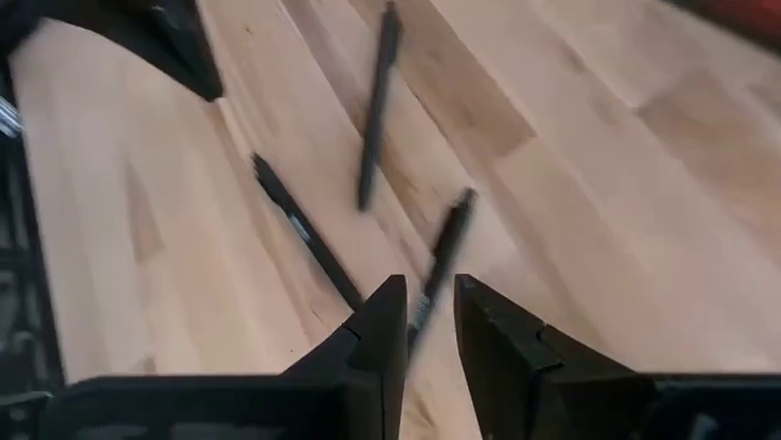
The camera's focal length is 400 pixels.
Operator: The gripper should point straight at the black pen at <392, 23>. How far must it move in each in-plane direction?
(A) 1.5 centimetres left / 8.6 centimetres up (B) 1.5 centimetres left / 8.6 centimetres down
Robot: (A) 1.5 centimetres left / 8.6 centimetres up
Operator: Is the black pen at <392, 23> beyond where the jaws end up after a 10 centimetres advance along their pointing direction?
(A) No (B) Yes
Robot: (B) Yes
